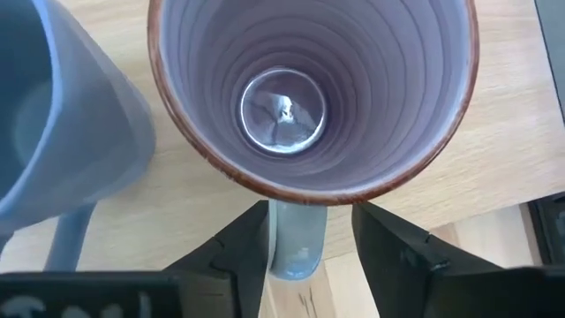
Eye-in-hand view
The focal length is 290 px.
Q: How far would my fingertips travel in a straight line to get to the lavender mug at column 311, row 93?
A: 7.0 centimetres
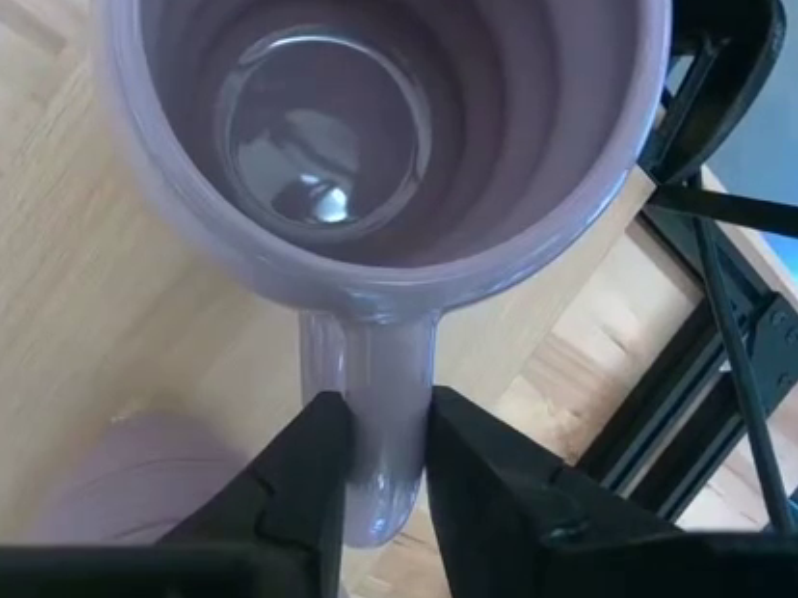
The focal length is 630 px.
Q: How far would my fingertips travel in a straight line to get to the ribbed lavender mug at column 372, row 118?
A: 7.9 centimetres
